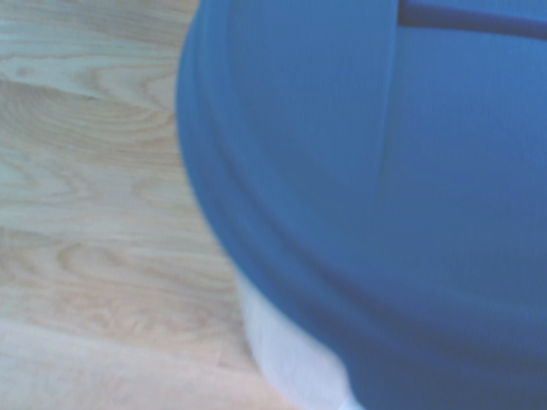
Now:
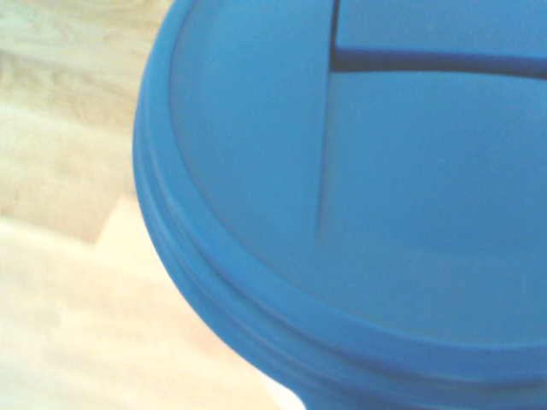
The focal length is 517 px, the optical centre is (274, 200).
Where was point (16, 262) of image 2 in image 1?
out of view
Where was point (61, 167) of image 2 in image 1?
out of view
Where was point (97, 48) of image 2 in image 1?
[124, 210]
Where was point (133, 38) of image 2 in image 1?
[177, 190]
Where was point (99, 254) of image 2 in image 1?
out of view
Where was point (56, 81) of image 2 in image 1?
[67, 271]
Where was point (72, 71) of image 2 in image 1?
[89, 251]
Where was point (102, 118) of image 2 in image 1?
[144, 326]
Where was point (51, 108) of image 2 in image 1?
[62, 318]
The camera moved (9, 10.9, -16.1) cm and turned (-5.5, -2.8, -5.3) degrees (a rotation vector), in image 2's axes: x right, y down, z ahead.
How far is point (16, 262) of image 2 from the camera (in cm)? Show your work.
Same point in image 1: out of view, so can't triangulate
Estimated depth ≈ 41.5 cm
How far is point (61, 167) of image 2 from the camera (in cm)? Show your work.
Same point in image 1: out of view, so can't triangulate
Estimated depth ≈ 44.6 cm
